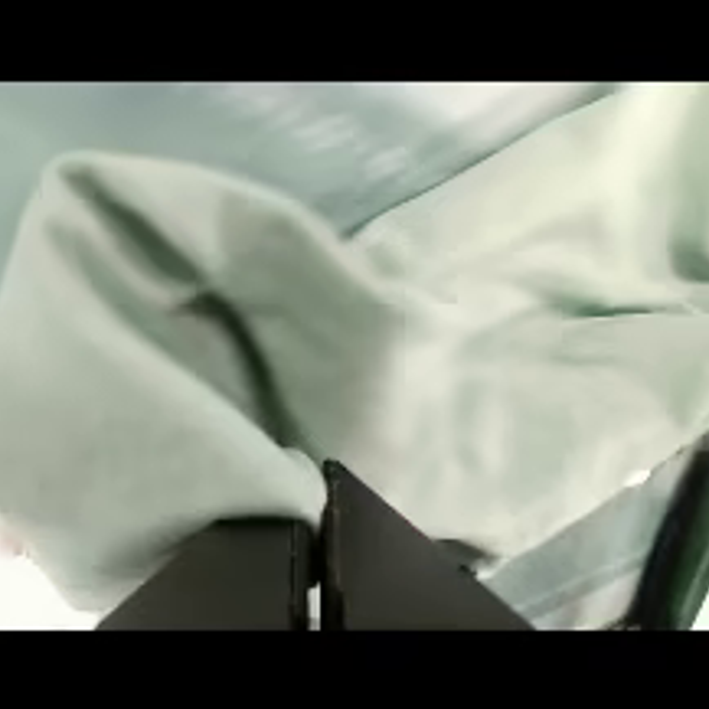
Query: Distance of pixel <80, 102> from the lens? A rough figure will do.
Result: Close to 18 cm.
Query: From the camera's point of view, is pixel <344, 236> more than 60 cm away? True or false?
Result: false
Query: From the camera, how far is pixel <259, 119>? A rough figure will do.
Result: Somewhere near 23 cm.
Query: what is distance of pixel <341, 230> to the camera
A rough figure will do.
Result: Its depth is about 27 cm.
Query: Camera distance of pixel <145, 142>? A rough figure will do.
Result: Depth: 20 cm.
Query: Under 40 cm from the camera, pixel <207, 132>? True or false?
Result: true
